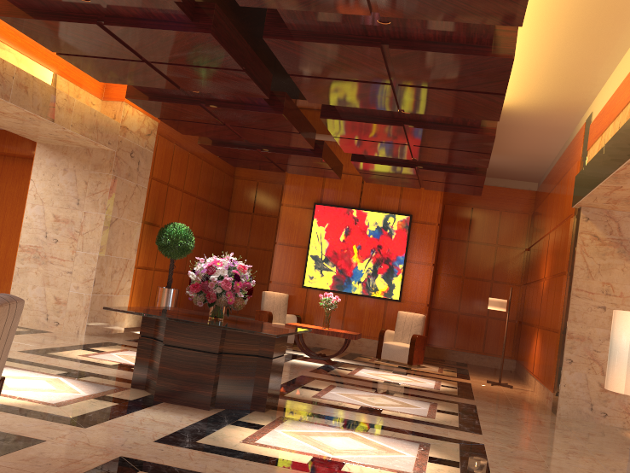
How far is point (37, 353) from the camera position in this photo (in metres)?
8.53

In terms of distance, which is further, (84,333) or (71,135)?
(84,333)

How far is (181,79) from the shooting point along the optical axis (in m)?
8.53

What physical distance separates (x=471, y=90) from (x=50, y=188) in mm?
6809

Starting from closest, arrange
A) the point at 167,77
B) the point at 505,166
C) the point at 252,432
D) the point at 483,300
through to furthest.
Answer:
the point at 252,432 < the point at 167,77 < the point at 505,166 < the point at 483,300

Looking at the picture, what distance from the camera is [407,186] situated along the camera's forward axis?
46.3 feet

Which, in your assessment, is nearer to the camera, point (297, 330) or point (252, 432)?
point (252, 432)

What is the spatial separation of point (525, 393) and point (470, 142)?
15.5ft

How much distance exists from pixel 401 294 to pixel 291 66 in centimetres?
830

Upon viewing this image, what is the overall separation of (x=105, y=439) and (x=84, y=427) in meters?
0.33

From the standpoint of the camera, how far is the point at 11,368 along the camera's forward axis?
724 centimetres

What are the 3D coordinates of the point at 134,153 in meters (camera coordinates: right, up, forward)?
(-2.83, 1.30, 11.80)

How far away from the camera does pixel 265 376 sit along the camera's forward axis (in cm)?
691

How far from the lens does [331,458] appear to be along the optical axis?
17.8 feet

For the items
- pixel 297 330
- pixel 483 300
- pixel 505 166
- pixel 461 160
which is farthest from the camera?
pixel 483 300

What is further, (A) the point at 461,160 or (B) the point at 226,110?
(A) the point at 461,160

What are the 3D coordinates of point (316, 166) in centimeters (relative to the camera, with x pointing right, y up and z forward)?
(3, 124, 1327)

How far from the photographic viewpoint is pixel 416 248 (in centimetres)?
1495

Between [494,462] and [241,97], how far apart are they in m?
5.35

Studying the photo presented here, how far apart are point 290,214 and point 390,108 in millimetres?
7241

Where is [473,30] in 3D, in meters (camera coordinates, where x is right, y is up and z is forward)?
(1.26, 1.63, 5.96)

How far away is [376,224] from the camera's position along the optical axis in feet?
49.5

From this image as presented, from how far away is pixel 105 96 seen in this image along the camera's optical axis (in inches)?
444
